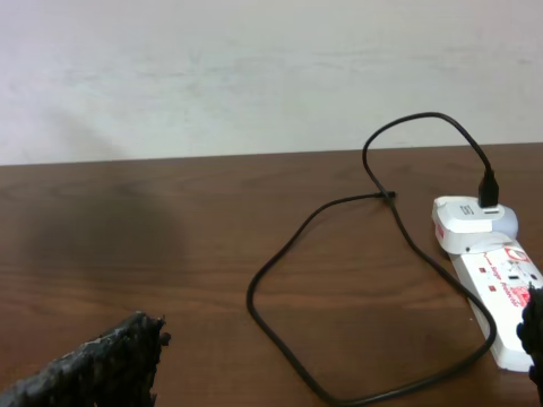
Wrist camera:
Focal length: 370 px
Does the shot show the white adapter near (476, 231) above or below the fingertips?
above

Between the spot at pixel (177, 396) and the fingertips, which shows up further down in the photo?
the spot at pixel (177, 396)

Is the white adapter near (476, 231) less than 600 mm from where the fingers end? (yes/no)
yes

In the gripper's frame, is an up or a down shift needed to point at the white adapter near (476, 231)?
down

